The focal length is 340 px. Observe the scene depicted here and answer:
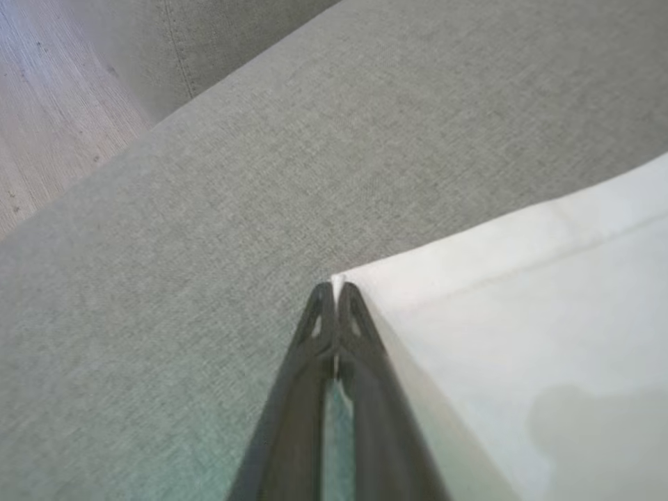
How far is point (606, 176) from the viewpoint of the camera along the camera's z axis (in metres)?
0.108

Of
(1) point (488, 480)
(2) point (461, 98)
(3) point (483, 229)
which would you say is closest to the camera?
(1) point (488, 480)

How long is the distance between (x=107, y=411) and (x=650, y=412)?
6.03 inches

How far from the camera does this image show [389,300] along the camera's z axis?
4.01 inches

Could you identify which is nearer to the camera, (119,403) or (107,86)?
(119,403)

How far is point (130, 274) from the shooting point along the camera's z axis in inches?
4.72

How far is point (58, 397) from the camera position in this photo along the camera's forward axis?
105mm

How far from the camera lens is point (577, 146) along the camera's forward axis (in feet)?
0.373

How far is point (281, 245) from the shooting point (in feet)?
0.375

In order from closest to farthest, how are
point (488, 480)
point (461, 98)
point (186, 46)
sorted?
point (488, 480) < point (461, 98) < point (186, 46)

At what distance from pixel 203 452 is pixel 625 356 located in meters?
0.119

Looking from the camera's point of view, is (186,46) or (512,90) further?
(186,46)

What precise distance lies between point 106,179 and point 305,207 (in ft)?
0.300

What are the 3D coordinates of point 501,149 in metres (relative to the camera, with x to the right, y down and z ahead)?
(0.057, -0.034, 0.117)

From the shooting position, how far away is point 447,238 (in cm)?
10.7

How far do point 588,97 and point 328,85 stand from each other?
0.096 metres

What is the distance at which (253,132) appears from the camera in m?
0.137

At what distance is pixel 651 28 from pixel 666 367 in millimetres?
132

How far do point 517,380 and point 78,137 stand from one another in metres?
0.757

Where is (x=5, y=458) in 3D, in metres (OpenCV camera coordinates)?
(-0.105, 0.067, 0.100)

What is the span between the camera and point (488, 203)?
0.110 metres

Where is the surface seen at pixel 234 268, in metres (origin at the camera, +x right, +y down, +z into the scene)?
(-0.033, 0.006, 0.114)

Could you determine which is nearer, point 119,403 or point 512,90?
point 119,403
